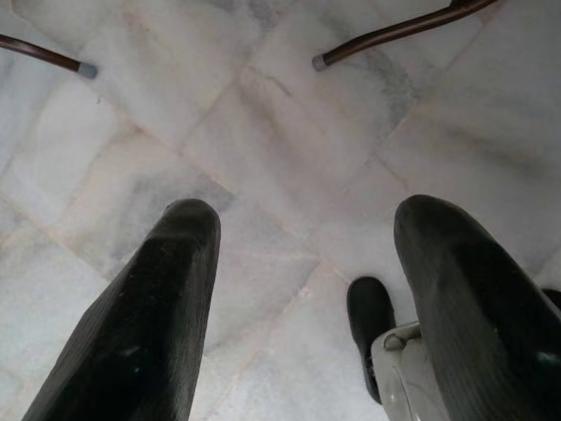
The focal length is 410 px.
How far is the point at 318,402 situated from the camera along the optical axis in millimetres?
649

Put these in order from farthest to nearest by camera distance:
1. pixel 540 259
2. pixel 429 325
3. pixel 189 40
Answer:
pixel 189 40
pixel 540 259
pixel 429 325

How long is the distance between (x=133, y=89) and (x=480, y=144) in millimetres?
609

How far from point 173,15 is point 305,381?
677 mm

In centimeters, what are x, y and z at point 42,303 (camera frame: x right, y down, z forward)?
(-41.6, 16.3, 71.0)

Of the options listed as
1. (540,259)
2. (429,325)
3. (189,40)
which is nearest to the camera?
(429,325)

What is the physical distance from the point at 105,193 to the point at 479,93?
0.66 metres

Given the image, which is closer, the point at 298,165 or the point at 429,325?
the point at 429,325

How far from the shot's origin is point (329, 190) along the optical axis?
0.68 meters

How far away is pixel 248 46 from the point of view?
0.71 meters

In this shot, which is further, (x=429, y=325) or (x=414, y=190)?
(x=414, y=190)

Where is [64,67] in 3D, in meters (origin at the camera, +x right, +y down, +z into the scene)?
(-0.378, -0.250, 0.698)

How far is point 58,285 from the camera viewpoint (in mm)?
709

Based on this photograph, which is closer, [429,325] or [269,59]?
[429,325]

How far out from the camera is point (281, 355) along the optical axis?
25.95 inches

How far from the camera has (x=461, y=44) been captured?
674 mm

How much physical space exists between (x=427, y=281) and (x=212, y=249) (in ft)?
0.15

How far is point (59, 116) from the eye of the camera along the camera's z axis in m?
0.73

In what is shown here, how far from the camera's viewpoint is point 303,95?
2.276 feet

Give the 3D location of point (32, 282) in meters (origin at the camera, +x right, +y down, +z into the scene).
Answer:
(-0.437, 0.127, 0.714)

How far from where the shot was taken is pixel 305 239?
0.67m

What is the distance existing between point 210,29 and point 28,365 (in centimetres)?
67.0

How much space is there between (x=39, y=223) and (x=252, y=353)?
17.39 inches
